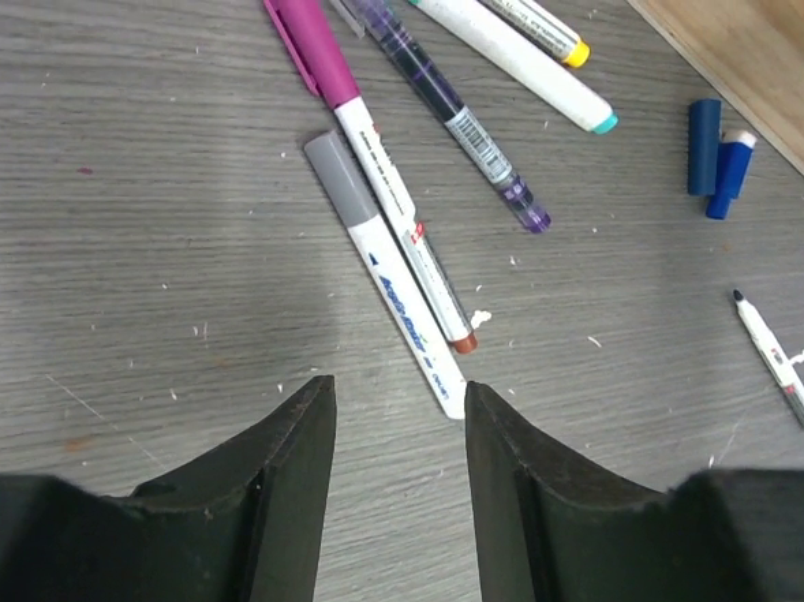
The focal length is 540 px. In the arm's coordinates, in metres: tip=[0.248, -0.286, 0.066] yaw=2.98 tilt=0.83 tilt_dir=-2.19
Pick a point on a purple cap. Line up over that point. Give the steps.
Purple cap: pixel (313, 51)
Spot straight below the gripper: (338, 355)
Gap right in the image ≈ -0.012 m
Gap up in the image ≈ 0.097 m
Image right, in the arm's axes = (cos(yaw), sin(yaw)) = (cos(2.98), sin(2.98)) = (-0.987, 0.161)
Image up, in the arm's axes = (-sin(yaw), cos(yaw)) = (-0.161, -0.987)
Move = gap right * image right + gap up * image up = -0.012 * (-0.987, 0.161) + 0.097 * (-0.161, -0.987) = (-0.004, -0.098) m
Target = tip + move = (0.248, -0.286) + (-0.004, -0.098) = (0.244, -0.384) m
Distance to move = sqrt((-0.004)^2 + (-0.098)^2) = 0.098 m
Lined up before moving (within 0.02 m)? 0.098 >= 0.02, so no
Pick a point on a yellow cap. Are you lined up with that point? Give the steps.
Yellow cap: pixel (579, 53)
Spot straight below the gripper: (338, 355)
Gap right in the image ≈ 0.091 m
Gap up in the image ≈ 0.112 m
Image right, in the arm's axes = (cos(yaw), sin(yaw)) = (cos(2.98), sin(2.98)) = (-0.987, 0.161)
Image up, in the arm's axes = (-sin(yaw), cos(yaw)) = (-0.161, -0.987)
Move = gap right * image right + gap up * image up = 0.091 * (-0.987, 0.161) + 0.112 * (-0.161, -0.987) = (-0.108, -0.096) m
Target = tip + move = (0.248, -0.286) + (-0.108, -0.096) = (0.140, -0.382) m
Distance to move = sqrt((-0.108)^2 + (-0.096)^2) = 0.144 m
Lined up (within 0.02 m)? 0.144 >= 0.02, so no
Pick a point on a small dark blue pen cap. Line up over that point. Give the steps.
Small dark blue pen cap: pixel (703, 115)
Spot straight below the gripper: (338, 355)
Gap right in the image ≈ 0.165 m
Gap up in the image ≈ 0.098 m
Image right, in the arm's axes = (cos(yaw), sin(yaw)) = (cos(2.98), sin(2.98)) = (-0.987, 0.161)
Image up, in the arm's axes = (-sin(yaw), cos(yaw)) = (-0.161, -0.987)
Move = gap right * image right + gap up * image up = 0.165 * (-0.987, 0.161) + 0.098 * (-0.161, -0.987) = (-0.179, -0.070) m
Target = tip + move = (0.248, -0.286) + (-0.179, -0.070) = (0.069, -0.356) m
Distance to move = sqrt((-0.179)^2 + (-0.070)^2) = 0.192 m
Lined up before moving (within 0.02 m)? 0.192 >= 0.02, so no
